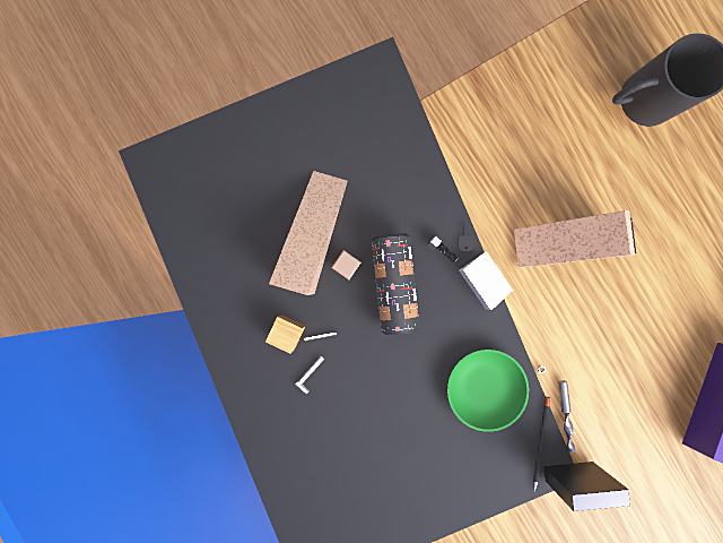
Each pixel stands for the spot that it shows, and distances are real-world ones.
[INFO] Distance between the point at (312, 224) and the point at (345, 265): 71 mm
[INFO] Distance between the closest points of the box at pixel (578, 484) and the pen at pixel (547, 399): 5 mm
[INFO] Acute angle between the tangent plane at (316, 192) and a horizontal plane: 28 deg
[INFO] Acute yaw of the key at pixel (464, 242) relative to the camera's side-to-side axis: 90 deg
